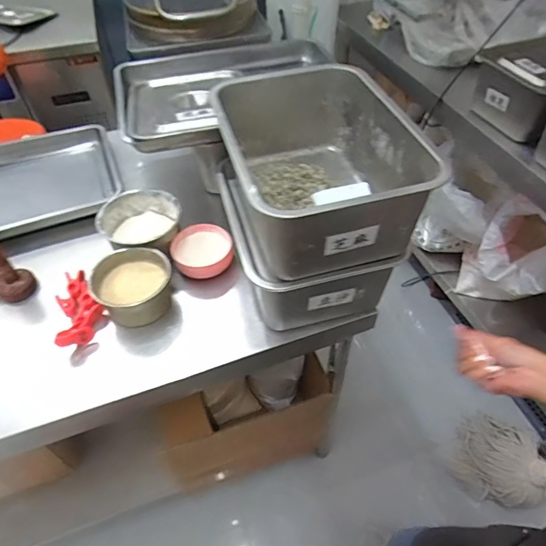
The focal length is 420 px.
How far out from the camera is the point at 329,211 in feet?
1.637

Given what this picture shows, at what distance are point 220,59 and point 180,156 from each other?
0.269 m

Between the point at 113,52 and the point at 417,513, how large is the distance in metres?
2.643

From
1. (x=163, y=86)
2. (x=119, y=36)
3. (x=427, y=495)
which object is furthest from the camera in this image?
(x=119, y=36)

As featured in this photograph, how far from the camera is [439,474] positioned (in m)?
1.319

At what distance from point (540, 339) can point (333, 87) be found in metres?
1.368

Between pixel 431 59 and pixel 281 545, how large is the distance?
1.744 metres

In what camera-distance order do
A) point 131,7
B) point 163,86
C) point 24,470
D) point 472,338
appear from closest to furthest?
point 472,338 < point 163,86 < point 24,470 < point 131,7

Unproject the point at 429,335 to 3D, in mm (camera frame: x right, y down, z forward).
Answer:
(638, 255, 1733)

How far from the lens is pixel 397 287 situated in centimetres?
177.6

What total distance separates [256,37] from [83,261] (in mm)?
1534

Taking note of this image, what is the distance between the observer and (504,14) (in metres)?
1.588

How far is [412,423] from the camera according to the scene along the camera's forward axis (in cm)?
146.2

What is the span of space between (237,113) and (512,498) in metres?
1.294

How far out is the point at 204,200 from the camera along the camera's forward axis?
102.0 centimetres

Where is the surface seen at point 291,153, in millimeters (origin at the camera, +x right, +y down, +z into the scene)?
(35, -226, 802)

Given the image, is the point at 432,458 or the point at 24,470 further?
the point at 432,458

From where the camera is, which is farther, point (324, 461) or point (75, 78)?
point (75, 78)

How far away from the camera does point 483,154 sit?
1.269 metres

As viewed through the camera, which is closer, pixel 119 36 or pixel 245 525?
pixel 245 525

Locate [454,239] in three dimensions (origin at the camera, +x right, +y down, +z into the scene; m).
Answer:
(0.689, -0.126, 1.612)

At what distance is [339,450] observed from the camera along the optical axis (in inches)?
55.86

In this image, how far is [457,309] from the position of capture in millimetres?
1653
